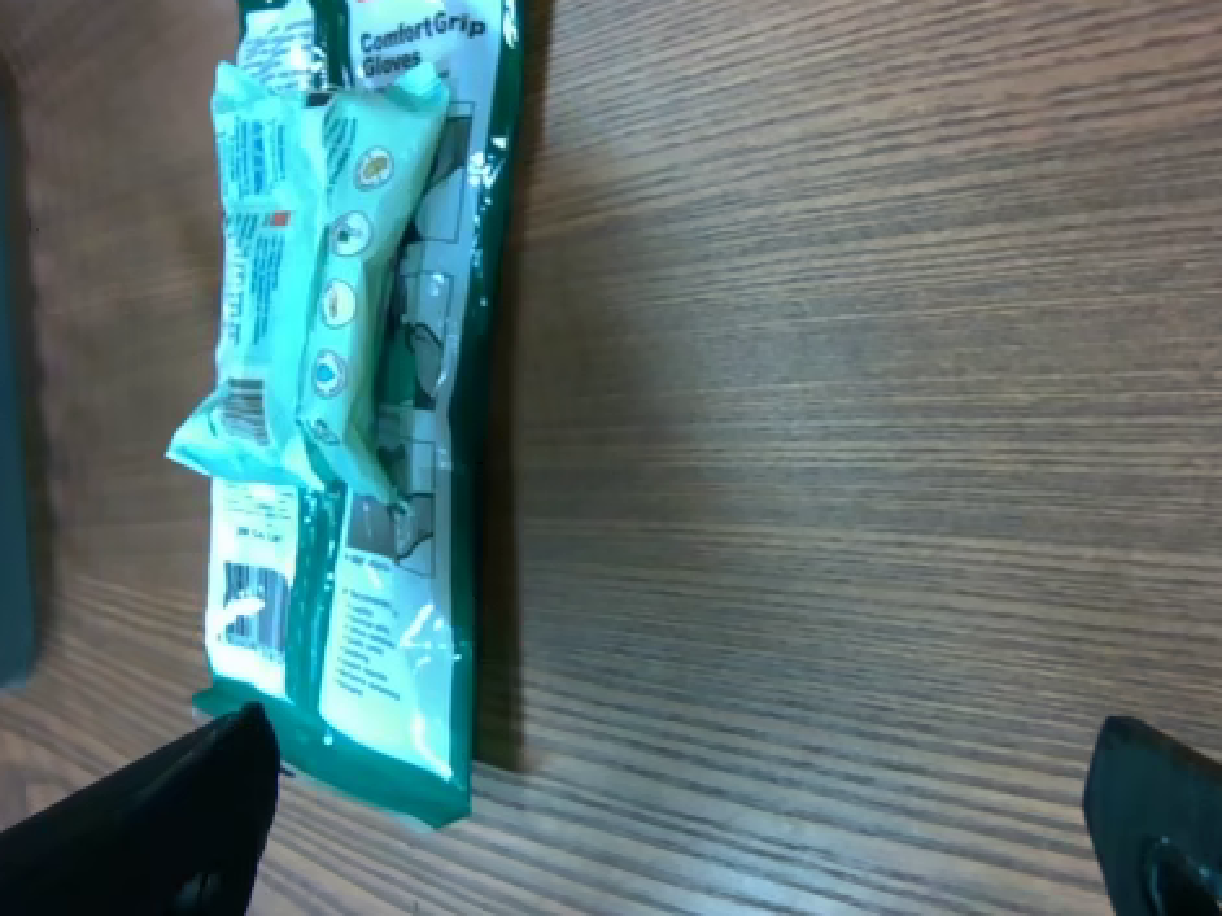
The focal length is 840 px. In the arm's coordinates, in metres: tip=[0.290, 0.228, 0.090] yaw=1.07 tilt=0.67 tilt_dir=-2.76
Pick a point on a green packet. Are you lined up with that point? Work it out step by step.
Green packet: pixel (341, 579)
Spot straight below the gripper: (929, 600)
Offset right in the image ≈ -0.186 m
Offset up in the image ≈ -0.012 m (measured parallel to the ground, though from here the point appears above the landing spot)
Image right, in the arm's axes = (cos(yaw), sin(yaw)) = (cos(1.07), sin(1.07)) = (0.480, 0.877)
Image up, in the arm's axes = (-sin(yaw), cos(yaw)) = (-0.877, 0.480)
Move = offset right × image right + offset up × image up = -0.186 × (0.480, 0.877) + (-0.012) × (-0.877, 0.480) = (-0.079, -0.169) m
New position = tip + move = (0.290, 0.228) + (-0.079, -0.169) = (0.211, 0.059) m
Distance to move = √((-0.079)² + (-0.169)²) = 0.187 m
Lined up (within 0.02 m)? 0.187 ≥ 0.02, so no
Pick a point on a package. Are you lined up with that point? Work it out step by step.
Package: pixel (323, 154)
Spot straight below the gripper: (929, 600)
Offset right in the image ≈ -0.157 m
Offset up in the image ≈ 0.112 m
Image right, in the arm's axes = (cos(yaw), sin(yaw)) = (cos(1.07), sin(1.07)) = (0.480, 0.877)
Image up, in the arm's axes = (-sin(yaw), cos(yaw)) = (-0.877, 0.480)
Move = offset right × image right + offset up × image up = -0.157 × (0.480, 0.877) + 0.112 × (-0.877, 0.480) = (-0.174, -0.084) m
New position = tip + move = (0.290, 0.228) + (-0.174, -0.084) = (0.116, 0.144) m
Distance to move = √((-0.174)² + (-0.084)²) = 0.193 m
Lined up (within 0.02 m)? 0.193 ≥ 0.02, so no
